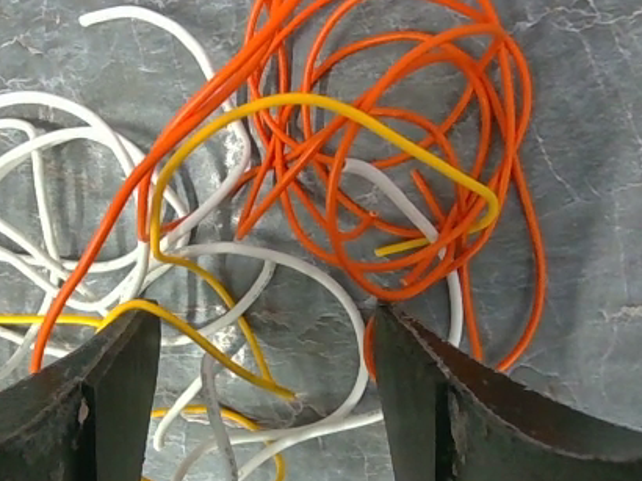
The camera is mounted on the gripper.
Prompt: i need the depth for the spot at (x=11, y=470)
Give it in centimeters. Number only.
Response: 6.2

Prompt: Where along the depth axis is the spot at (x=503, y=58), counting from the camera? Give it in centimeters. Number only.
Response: 13.3

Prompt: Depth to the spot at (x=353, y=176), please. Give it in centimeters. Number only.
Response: 14.8

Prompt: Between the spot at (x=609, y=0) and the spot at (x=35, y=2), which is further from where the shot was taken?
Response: spot at (x=35, y=2)

